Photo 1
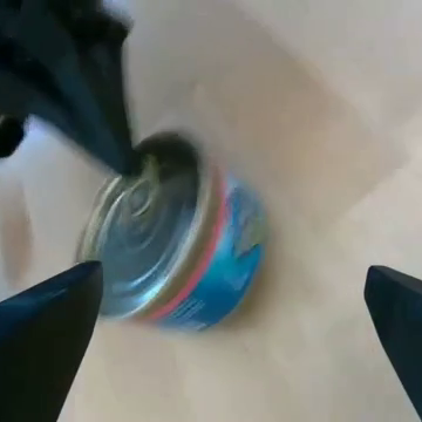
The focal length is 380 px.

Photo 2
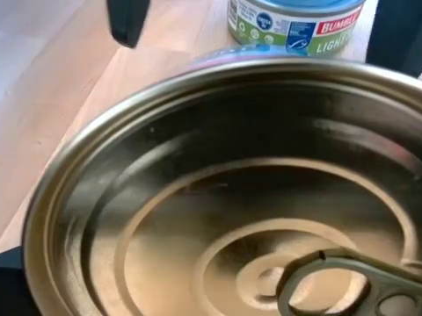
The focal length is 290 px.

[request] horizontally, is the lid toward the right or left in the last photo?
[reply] right
